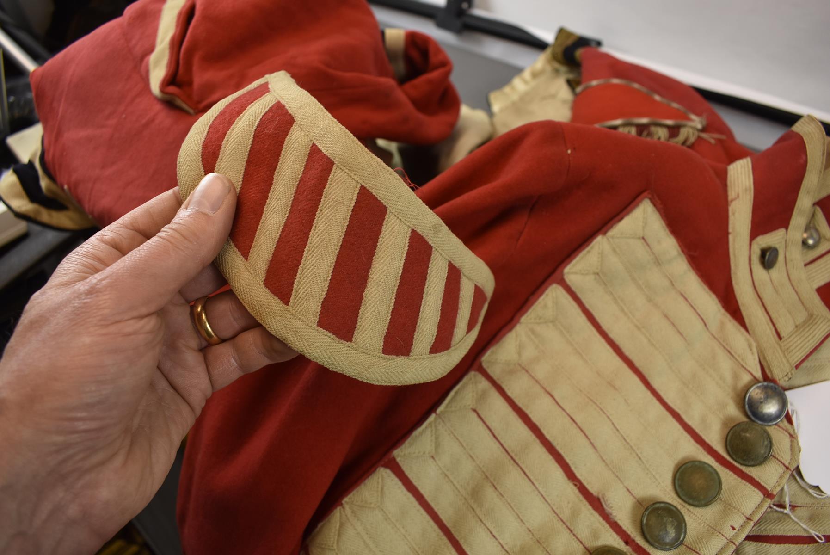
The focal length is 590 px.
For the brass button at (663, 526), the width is 23 mm.
